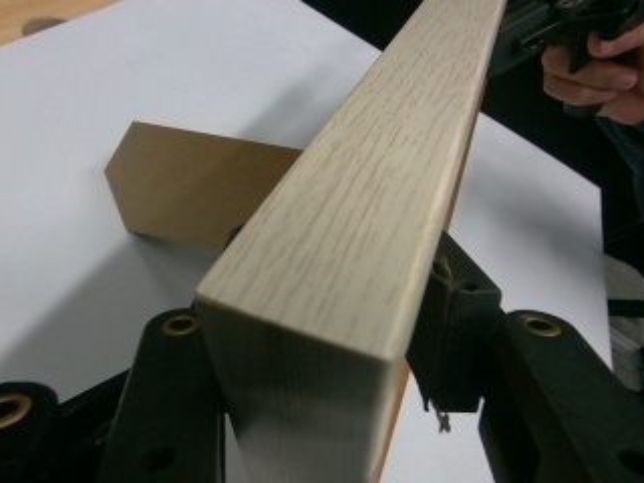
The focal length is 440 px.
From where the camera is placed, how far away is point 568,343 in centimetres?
7.0

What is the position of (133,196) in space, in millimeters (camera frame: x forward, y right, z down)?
(241, -107, -26)

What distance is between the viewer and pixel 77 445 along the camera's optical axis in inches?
2.33

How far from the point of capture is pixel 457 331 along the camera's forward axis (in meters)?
0.078

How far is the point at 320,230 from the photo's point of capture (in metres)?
0.061

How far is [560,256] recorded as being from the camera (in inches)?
16.09

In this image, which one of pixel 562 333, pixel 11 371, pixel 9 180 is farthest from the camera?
pixel 9 180

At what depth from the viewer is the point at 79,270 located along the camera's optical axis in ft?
0.720

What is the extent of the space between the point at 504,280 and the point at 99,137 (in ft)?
1.035

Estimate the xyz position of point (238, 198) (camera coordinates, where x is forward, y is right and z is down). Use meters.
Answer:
(0.215, -0.042, -0.021)

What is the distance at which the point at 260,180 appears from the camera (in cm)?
21.1

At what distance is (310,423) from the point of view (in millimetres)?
61

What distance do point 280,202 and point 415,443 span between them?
0.218m

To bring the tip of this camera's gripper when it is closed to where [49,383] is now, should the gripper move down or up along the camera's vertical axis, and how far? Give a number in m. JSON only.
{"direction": "down", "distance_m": 0.055}

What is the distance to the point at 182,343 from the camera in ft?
0.228

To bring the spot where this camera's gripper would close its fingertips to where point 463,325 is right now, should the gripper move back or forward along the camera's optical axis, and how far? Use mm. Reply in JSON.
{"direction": "back", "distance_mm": 36}

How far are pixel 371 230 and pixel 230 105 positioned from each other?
0.315 metres

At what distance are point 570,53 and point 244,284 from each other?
0.282 m

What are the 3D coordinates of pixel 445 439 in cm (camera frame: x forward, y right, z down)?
(25.1, 7.0, 11.2)

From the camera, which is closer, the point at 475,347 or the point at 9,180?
the point at 475,347

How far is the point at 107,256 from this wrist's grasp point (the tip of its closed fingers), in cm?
16.6

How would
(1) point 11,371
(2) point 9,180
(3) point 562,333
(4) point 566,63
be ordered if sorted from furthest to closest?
(4) point 566,63 > (2) point 9,180 > (1) point 11,371 > (3) point 562,333

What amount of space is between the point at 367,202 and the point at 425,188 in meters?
0.010

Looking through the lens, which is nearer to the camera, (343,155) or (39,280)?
(343,155)

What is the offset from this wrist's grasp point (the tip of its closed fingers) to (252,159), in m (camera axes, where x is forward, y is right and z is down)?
(0.099, -0.036, -0.047)

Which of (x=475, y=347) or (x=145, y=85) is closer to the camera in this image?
(x=475, y=347)

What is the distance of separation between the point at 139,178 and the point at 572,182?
47.3 cm
